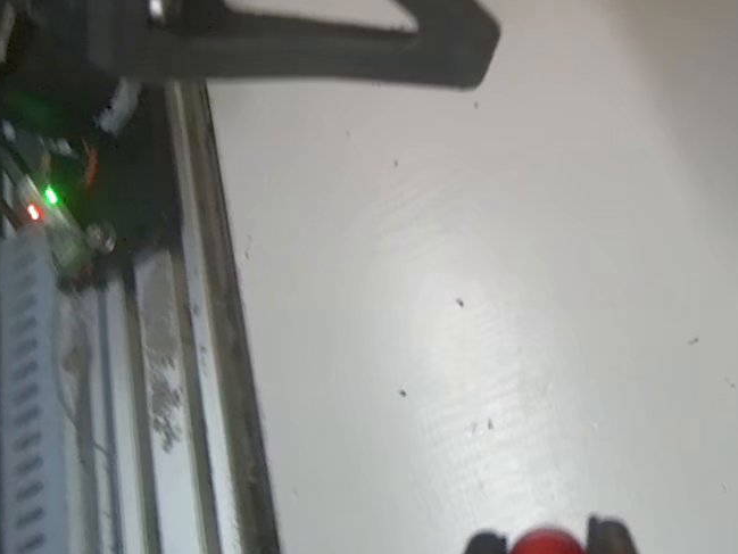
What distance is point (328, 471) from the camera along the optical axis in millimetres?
338

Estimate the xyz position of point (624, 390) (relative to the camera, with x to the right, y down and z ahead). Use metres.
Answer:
(0.094, 0.038, 0.274)

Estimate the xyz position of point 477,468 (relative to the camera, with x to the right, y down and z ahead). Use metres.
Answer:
(0.044, 0.066, 0.301)

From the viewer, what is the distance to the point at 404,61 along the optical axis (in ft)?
0.517

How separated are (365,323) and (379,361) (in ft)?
0.056

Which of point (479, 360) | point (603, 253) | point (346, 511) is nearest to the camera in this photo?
point (603, 253)

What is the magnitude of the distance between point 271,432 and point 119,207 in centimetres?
14.0

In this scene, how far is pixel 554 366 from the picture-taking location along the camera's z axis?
0.290 meters

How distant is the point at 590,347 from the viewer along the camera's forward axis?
28.3 centimetres

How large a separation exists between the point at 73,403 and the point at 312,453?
13.7 cm

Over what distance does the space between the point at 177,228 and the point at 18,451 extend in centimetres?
12.5

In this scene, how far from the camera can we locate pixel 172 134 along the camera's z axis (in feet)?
1.393

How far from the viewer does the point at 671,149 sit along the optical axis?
10.88 inches

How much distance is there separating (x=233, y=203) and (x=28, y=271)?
0.423 feet

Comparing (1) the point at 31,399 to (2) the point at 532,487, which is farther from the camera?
(1) the point at 31,399

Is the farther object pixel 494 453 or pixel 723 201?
pixel 494 453

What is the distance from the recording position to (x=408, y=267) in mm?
334

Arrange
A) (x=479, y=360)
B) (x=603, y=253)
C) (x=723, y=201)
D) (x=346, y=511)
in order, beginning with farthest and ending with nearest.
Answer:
(x=346, y=511) > (x=479, y=360) > (x=603, y=253) > (x=723, y=201)

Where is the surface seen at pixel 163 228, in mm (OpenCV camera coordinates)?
(-96, -26, 410)

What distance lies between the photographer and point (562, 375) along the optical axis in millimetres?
288

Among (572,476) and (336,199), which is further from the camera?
(336,199)

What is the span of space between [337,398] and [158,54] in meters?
0.200

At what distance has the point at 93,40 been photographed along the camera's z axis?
169mm
